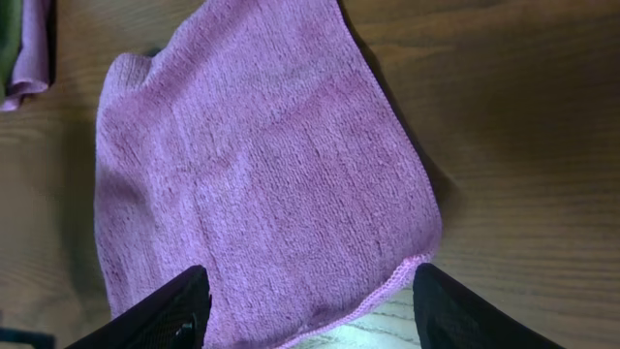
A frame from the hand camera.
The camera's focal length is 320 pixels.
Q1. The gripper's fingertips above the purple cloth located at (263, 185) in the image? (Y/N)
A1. N

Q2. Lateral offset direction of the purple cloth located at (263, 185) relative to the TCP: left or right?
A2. left

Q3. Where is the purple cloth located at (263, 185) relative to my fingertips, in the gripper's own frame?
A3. left: 1.3 inches, then down: 1.3 inches, then forward: 5.3 inches

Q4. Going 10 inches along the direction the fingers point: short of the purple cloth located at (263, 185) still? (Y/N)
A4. N

